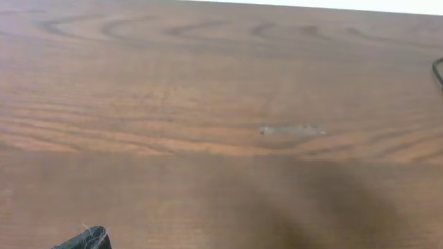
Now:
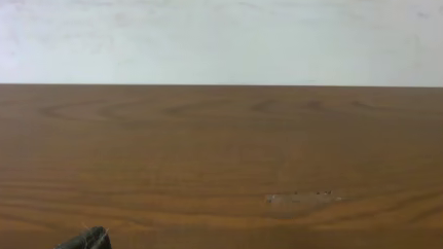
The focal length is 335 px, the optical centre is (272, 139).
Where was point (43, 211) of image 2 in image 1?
[67, 134]
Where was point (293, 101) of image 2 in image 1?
[290, 25]
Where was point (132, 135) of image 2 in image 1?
[135, 58]
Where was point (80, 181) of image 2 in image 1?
[94, 106]
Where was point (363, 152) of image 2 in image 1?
[350, 87]
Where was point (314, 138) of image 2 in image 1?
[307, 69]
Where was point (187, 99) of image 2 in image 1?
[186, 17]
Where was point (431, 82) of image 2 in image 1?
[429, 10]
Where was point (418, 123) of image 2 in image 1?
[407, 58]
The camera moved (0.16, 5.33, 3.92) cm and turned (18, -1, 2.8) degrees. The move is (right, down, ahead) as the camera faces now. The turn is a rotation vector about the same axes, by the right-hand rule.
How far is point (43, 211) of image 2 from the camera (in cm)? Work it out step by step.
Same point in image 1: (67, 134)
Lens distortion: small
Corrected for the turn = (67, 134) rotated by (-18, 1, -2.8) degrees = (67, 252)
Parallax in y = 252 − 211 = 41 px
Pixels from centre = 252 − 139 = 113 px
Depth = (focal length × move down − pixels from centre × move ahead) ÷ parallax = (335 × 5.33 − 113 × 3.92) ÷ 41 = (1785.55 − 442.96) ÷ 41 = 1342.59 ÷ 41 = 32.7 cm
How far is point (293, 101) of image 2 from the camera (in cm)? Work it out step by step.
Same point in image 1: (290, 25)
Lens distortion: small
Corrected for the turn = (290, 25) rotated by (-18, 1, -2.8) degrees = (292, 133)
Parallax in y = 133 − 101 = 32 px
Pixels from centre = 133 − 139 = -6 px
Depth = (focal length × move down − pixels from centre × move ahead) ÷ parallax = (335 × 5.33 − (-6) × 3.92) ÷ 32 = (1785.55 − (-23.52)) ÷ 32 = 1809.07 ÷ 32 = 56.5 cm
